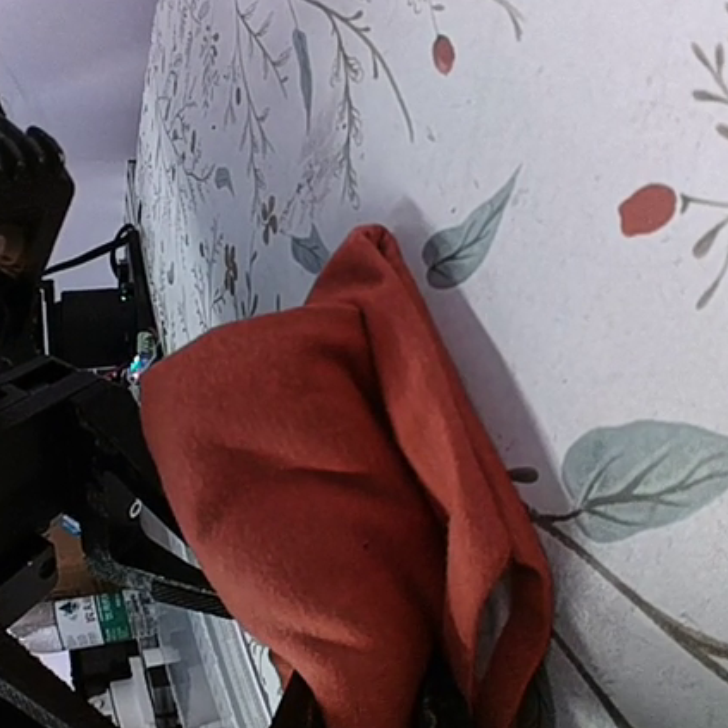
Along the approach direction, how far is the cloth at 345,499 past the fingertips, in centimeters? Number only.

0.7

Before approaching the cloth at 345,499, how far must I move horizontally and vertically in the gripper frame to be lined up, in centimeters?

0.4 left, 3.6 up

